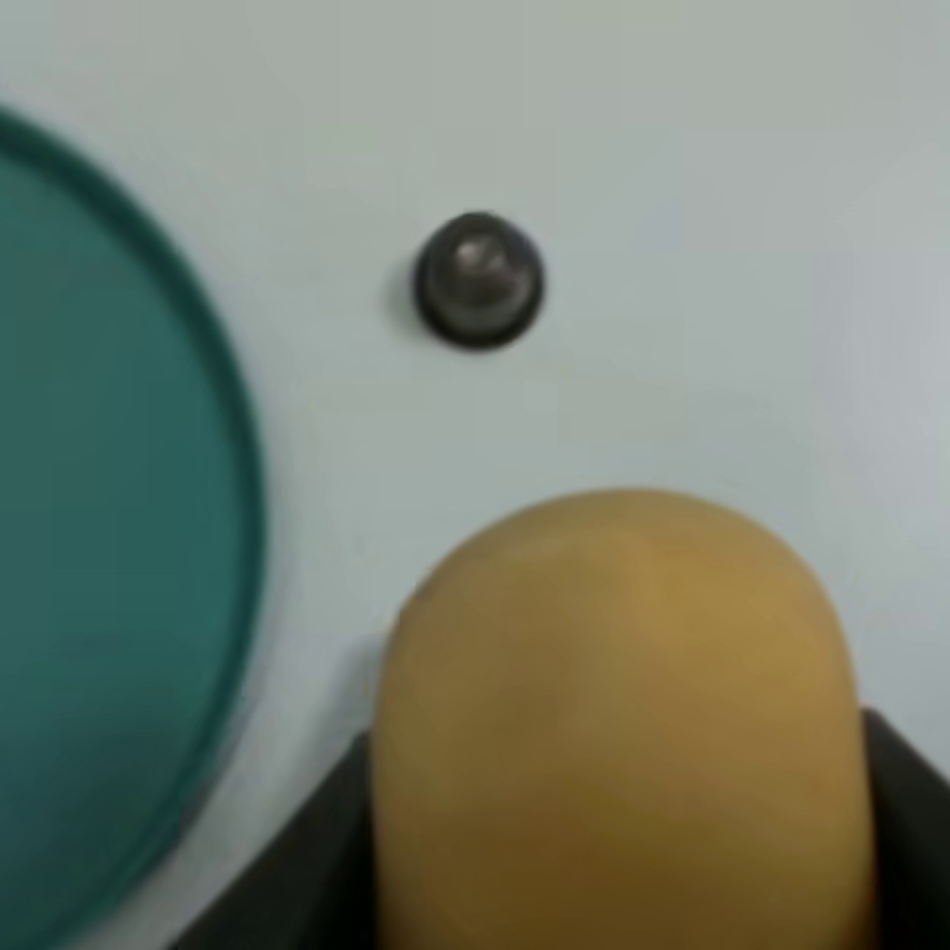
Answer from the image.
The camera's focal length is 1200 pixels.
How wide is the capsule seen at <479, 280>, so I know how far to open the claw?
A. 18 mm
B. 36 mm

B. 36 mm

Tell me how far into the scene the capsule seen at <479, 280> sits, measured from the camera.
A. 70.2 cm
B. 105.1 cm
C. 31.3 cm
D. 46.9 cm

C. 31.3 cm

